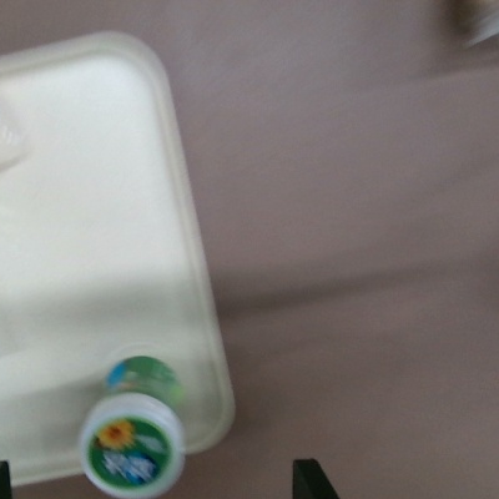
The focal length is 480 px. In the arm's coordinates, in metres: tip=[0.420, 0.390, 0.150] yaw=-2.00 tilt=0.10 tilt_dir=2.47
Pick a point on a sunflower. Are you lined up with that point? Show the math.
Sunflower: pixel (115, 436)
Going straight down, the gripper lands at: (178, 322)
Offset right in the picture ≈ -0.030 m
Offset up in the picture ≈ -0.037 m
Picture right, in the arm's axes = (cos(yaw), sin(yaw)) = (cos(-2.00), sin(-2.00)) = (-0.416, -0.909)
Picture up, in the arm's axes = (-sin(yaw), cos(yaw)) = (0.909, -0.416)
Move = offset right × picture right + offset up × picture up = -0.030 × (-0.416, -0.909) + (-0.037) × (0.909, -0.416) = (-0.021, 0.043) m
New position = tip + move = (0.420, 0.390) + (-0.021, 0.043) = (0.399, 0.433) m
Length of the move = √((-0.021)² + 0.043²) = 0.048 m
Lined up (within 0.02 m)? 0.048 ≥ 0.02, so no
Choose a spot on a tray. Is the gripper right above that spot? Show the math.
Tray: pixel (74, 252)
Going straight down, the gripper lands at: (178, 322)
Offset right in the picture ≈ -0.066 m
Offset up in the picture ≈ 0.048 m
Picture right, in the arm's axes = (cos(yaw), sin(yaw)) = (cos(-2.00), sin(-2.00)) = (-0.416, -0.909)
Picture up, in the arm's axes = (-sin(yaw), cos(yaw)) = (0.909, -0.416)
Move = offset right × picture right + offset up × picture up = -0.066 × (-0.416, -0.909) + 0.048 × (0.909, -0.416) = (0.071, 0.040) m
New position = tip + move = (0.420, 0.390) + (0.071, 0.040) = (0.491, 0.430) m
Length of the move = √(0.071² + 0.040²) = 0.081 m
Lined up (within 0.02 m)? 0.081 ≥ 0.02, so no
